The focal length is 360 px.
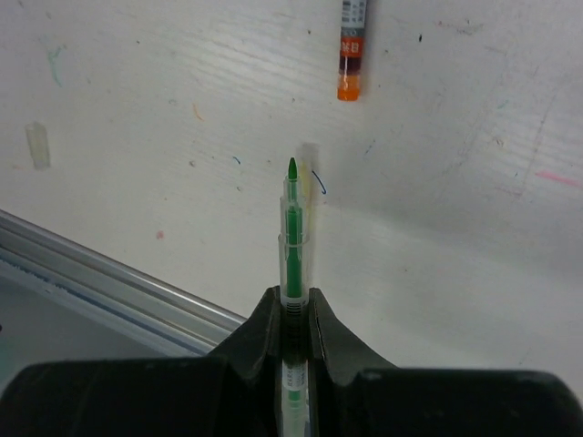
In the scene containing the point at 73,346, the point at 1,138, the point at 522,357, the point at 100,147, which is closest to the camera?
the point at 522,357

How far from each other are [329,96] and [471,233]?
0.10 meters

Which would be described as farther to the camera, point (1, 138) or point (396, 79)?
point (1, 138)

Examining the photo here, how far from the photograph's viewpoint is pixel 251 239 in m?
0.23

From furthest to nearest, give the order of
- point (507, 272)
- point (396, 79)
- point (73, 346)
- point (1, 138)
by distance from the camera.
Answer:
point (73, 346), point (1, 138), point (507, 272), point (396, 79)

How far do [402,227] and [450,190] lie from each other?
3.1 centimetres

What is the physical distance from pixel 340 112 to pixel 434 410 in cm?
15.2

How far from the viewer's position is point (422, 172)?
0.17 meters

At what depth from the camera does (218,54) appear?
0.17 metres

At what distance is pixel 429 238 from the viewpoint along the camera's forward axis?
0.18 metres

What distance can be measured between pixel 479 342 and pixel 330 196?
124mm

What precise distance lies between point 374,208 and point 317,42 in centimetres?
8.3

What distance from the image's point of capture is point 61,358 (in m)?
0.42

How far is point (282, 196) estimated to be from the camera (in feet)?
0.65

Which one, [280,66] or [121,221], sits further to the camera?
[121,221]

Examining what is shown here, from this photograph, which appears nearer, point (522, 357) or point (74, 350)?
point (522, 357)

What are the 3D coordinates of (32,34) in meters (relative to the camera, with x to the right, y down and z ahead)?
(-0.152, -0.108, 0.202)

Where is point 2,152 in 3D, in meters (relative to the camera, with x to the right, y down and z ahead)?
(-0.225, -0.054, 0.269)

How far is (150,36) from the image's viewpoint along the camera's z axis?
7.03 inches

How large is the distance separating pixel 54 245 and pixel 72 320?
0.10 m

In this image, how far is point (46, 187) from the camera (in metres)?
0.27

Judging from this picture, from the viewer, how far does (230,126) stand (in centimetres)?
18.9

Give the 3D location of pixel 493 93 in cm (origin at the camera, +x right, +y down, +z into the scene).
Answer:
(7.7, -5.2, 14.1)
